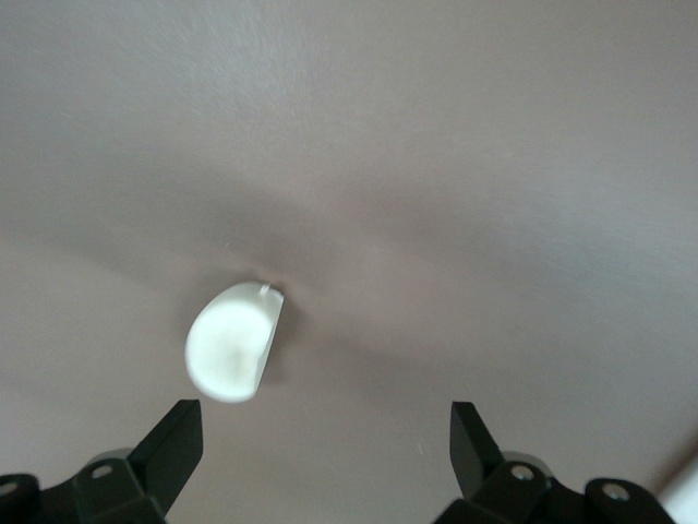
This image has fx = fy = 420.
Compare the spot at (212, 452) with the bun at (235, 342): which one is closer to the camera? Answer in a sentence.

The bun at (235, 342) is closest.

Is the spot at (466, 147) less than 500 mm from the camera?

yes

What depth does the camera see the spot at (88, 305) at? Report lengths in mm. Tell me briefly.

Roughly 252 mm.

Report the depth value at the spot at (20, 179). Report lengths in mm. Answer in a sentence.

The camera is 231 mm from the spot at (20, 179).

